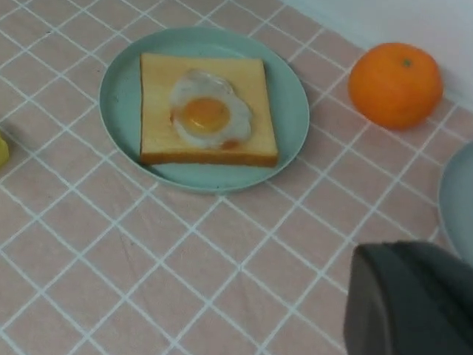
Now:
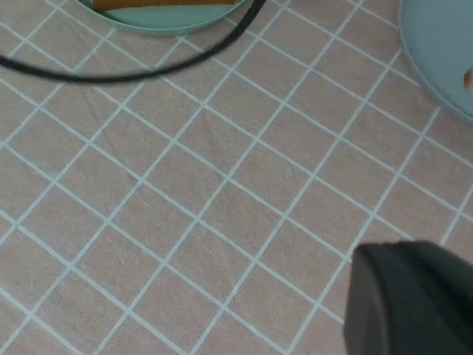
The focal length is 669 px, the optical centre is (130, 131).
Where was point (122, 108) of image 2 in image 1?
[160, 264]
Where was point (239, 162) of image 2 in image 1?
[273, 332]
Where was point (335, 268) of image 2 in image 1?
out of view
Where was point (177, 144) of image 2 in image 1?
[212, 307]
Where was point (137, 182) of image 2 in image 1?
[169, 344]
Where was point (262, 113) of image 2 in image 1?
[299, 282]
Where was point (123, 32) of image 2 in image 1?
[166, 188]
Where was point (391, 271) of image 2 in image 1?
on the gripper
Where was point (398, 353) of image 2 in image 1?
on the gripper
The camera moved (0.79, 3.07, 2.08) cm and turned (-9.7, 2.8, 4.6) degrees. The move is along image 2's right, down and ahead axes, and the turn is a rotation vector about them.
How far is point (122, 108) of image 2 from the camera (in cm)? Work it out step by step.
Same point in image 1: (160, 264)
Lens distortion: small
With the camera's turn undone = (160, 264) rotated by (9.7, -2.8, -4.6) degrees = (133, 148)
Parallax in y = 148 - 108 = 40 px
Pixels from centre = 148 - 131 = 17 px
Depth = (focal length * move down - pixels from centre * move ahead) / parallax = (669 * 3.07 - 17 * 2.08) / 40 = (2053.83 - 35.36) / 40 = 2018.47 / 40 = 50.5 cm
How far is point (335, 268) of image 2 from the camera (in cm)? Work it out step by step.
Same point in image 1: out of view, so can't triangulate
Depth by eye ≈ 45.5 cm
